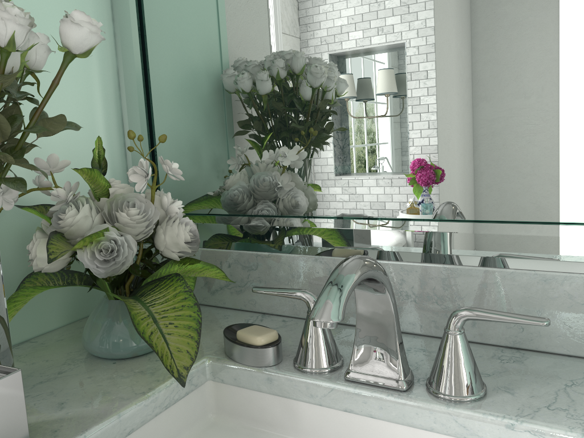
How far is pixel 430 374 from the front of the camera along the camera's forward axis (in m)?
0.72

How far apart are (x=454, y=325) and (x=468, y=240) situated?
0.20m

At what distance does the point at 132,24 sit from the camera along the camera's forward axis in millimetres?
1157

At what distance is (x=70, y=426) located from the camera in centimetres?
68

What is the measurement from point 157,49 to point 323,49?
1.38 feet

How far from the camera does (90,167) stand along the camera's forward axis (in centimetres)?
114

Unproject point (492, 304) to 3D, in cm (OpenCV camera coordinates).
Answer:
(33, 18, 84)

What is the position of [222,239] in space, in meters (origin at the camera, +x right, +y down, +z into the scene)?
(-0.15, 0.09, 1.11)

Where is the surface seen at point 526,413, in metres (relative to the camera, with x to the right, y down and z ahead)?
(0.30, 0.27, 0.64)

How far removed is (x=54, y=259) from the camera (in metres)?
0.73

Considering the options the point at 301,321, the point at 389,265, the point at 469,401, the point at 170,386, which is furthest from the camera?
the point at 301,321

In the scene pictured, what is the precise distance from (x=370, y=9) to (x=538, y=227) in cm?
47

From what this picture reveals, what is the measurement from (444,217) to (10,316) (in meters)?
0.77

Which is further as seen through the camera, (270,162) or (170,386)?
(270,162)

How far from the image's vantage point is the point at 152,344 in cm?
74

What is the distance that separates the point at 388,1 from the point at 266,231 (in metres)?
0.50

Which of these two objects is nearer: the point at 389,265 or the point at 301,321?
the point at 389,265

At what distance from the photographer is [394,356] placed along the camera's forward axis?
73cm

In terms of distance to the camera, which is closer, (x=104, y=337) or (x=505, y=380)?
(x=505, y=380)

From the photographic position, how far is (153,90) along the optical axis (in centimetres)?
117

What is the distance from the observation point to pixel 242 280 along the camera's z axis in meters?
1.09

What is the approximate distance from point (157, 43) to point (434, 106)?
2.13 ft

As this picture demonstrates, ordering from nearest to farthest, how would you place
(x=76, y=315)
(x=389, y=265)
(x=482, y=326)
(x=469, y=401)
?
1. (x=469, y=401)
2. (x=482, y=326)
3. (x=389, y=265)
4. (x=76, y=315)
